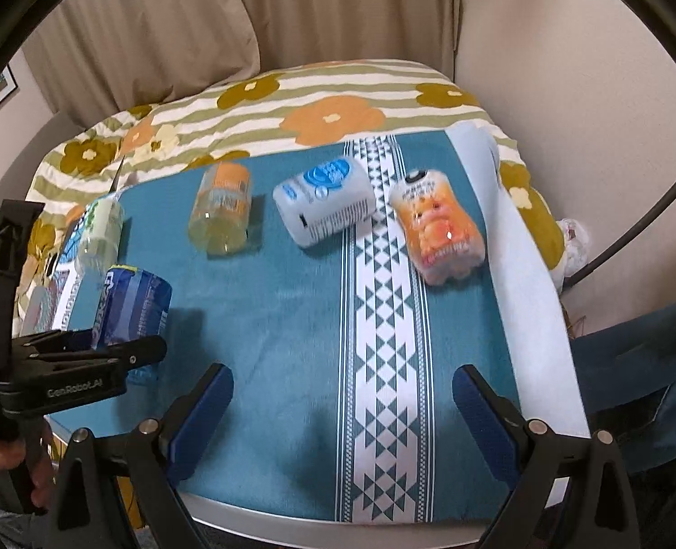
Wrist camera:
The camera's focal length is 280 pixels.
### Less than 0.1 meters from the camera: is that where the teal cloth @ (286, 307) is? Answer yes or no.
no

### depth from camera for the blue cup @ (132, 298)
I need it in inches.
6.4 inches

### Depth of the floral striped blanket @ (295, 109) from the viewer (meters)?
0.745 meters

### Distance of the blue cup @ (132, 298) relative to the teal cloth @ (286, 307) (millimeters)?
127 millimeters

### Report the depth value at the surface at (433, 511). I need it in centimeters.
12.9 centimeters

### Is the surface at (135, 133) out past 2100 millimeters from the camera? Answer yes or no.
no

